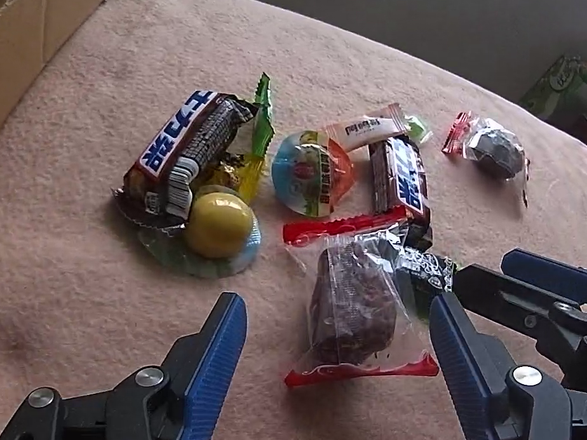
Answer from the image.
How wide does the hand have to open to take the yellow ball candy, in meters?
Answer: Something like 0.025 m.
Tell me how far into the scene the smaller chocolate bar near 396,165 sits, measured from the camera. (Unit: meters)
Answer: It's about 0.212 m away.
